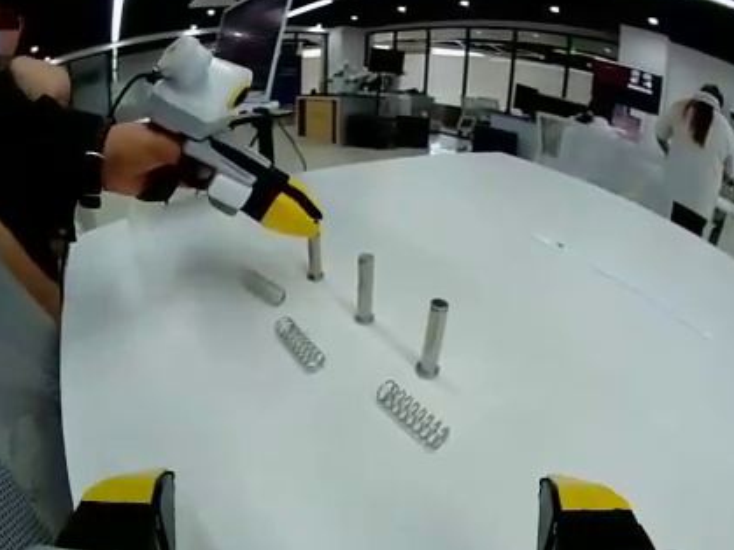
Input: Which object, the surface at (70, 386) or the surface at (205, 16), has more distance to the camera?
Output: The surface at (205, 16) lies farther out.
Input: From the camera's viewpoint, is the surface at (142, 323) closer in than the surface at (98, 135)? (yes/no)
Output: No.
Input: The surface at (135, 449) vs the surface at (578, 370): is the first one farther from the camera? (yes/no)
Output: No.
